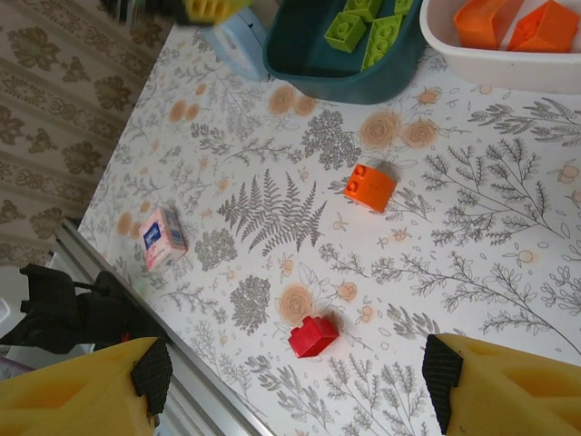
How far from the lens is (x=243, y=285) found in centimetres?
39.9

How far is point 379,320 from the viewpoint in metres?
0.305

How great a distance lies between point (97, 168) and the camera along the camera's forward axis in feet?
2.344

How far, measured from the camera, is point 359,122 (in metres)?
0.369

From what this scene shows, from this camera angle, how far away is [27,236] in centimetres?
66.5

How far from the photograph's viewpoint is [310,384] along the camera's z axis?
0.324 metres

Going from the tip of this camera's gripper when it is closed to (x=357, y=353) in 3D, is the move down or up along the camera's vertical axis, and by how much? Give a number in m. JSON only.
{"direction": "down", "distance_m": 0.083}

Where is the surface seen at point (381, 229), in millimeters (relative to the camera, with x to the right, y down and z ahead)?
(81, 11, 325)

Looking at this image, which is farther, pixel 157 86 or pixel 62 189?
pixel 62 189

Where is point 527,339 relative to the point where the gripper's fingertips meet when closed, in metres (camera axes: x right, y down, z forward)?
(0.162, 0.049, 0.151)

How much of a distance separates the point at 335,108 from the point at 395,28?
9.8cm

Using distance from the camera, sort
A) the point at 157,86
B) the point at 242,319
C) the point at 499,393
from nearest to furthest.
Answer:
the point at 499,393
the point at 242,319
the point at 157,86

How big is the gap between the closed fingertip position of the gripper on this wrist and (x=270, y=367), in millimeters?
284

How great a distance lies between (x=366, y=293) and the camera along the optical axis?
317mm

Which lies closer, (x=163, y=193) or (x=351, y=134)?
(x=351, y=134)

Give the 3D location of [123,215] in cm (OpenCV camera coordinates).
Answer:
(-28.0, -0.3, 58.1)

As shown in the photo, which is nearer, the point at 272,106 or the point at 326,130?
the point at 326,130

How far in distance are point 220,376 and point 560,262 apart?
1.092ft

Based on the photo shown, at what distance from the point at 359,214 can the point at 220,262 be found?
185 millimetres

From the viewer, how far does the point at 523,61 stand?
0.757 feet

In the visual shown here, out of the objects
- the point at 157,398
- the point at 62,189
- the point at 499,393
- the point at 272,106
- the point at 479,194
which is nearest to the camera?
the point at 499,393

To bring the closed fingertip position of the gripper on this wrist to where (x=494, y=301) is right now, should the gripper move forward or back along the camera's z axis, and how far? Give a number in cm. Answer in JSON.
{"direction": "forward", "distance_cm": 16.8}

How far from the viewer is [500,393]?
0.062 metres

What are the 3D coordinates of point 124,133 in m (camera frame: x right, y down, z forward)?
(-0.313, -0.157, 0.655)

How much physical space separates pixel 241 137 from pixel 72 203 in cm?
44.8

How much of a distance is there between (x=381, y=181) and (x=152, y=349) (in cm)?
26.8

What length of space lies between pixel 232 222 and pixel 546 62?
33.3 cm
